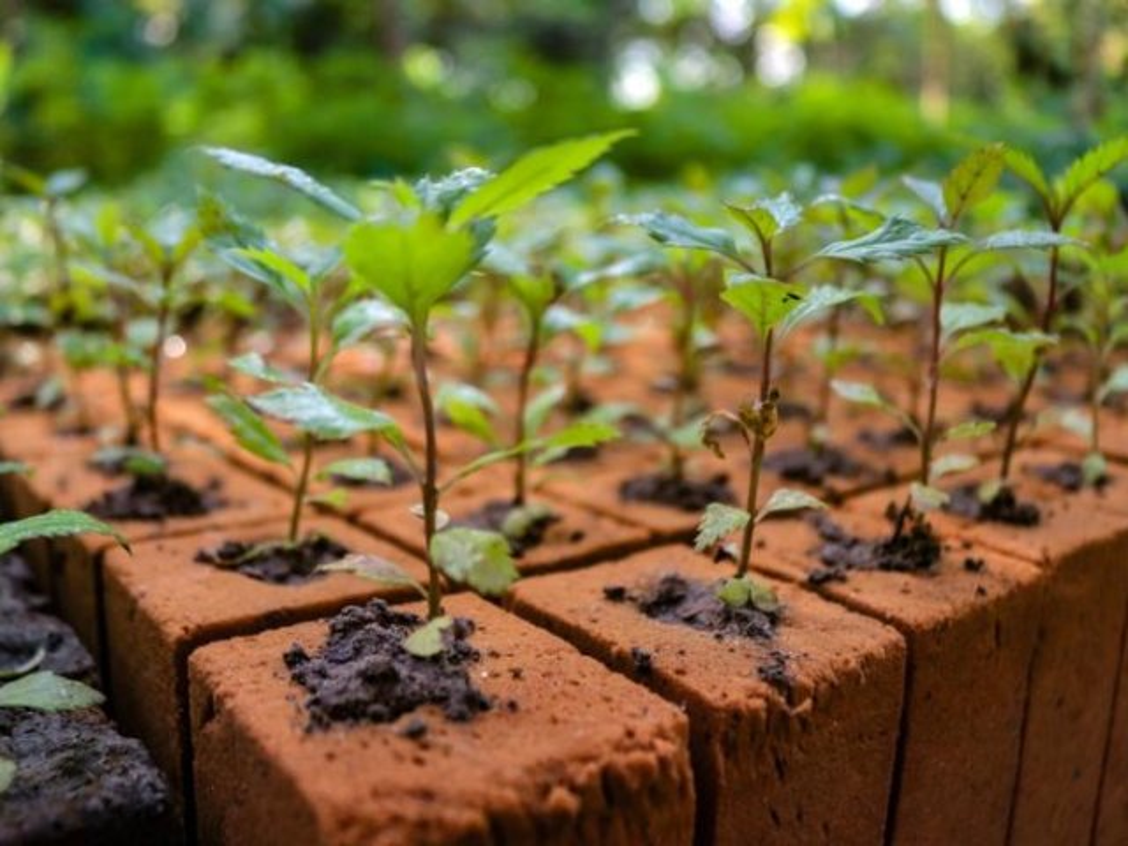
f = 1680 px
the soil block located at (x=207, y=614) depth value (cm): 39.5
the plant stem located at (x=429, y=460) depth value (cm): 35.5
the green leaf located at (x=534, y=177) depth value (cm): 33.7
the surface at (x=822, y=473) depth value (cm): 53.1
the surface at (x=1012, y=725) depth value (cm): 44.4
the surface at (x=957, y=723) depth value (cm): 42.0
